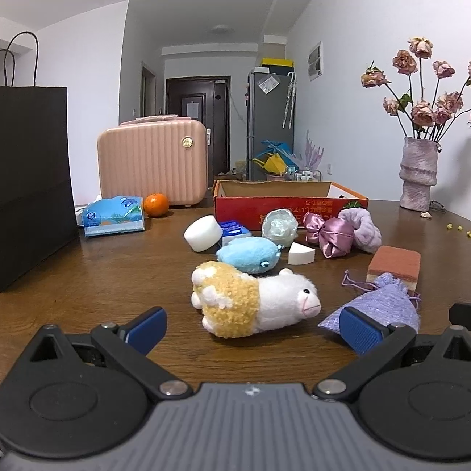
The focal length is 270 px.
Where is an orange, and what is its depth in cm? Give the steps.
Location: (156, 205)
Edge pixels: (154, 193), (158, 217)
Size in pixels = sqrt((158 - 154)^2 + (217 - 193)^2) = 24 px
True size ≈ 5.9 cm
Distance from the camera = focal length * true size / size in pixels = 270 * 5.9 / 24 = 66.4 cm
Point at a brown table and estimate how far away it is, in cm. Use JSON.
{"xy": [74, 290], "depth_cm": 31.5}
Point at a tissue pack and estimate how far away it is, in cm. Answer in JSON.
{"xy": [114, 216], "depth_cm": 50.1}
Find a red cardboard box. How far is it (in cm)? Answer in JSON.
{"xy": [288, 201], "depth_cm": 52.8}
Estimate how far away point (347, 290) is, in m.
0.339
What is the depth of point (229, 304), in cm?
22.8
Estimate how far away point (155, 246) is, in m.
0.467
